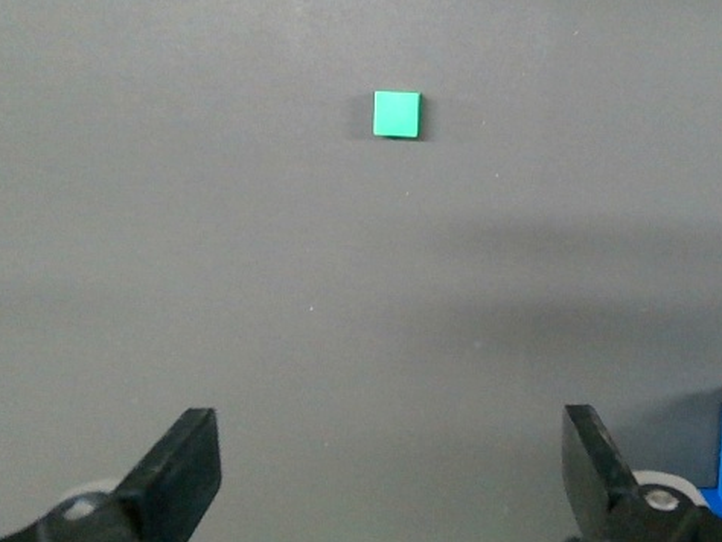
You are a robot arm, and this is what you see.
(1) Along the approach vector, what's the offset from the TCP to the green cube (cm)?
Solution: 33
